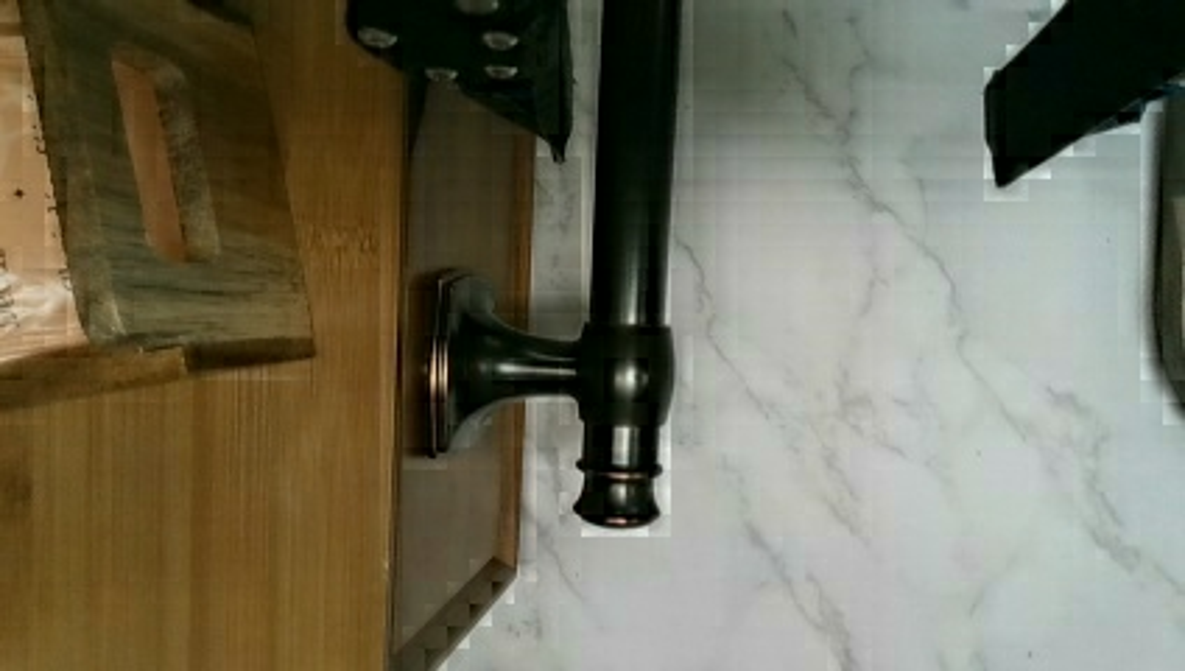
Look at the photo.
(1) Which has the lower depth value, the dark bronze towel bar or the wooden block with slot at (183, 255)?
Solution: The wooden block with slot, it seems.
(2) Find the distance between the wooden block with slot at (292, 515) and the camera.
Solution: The camera is 8.1 inches from the wooden block with slot at (292, 515).
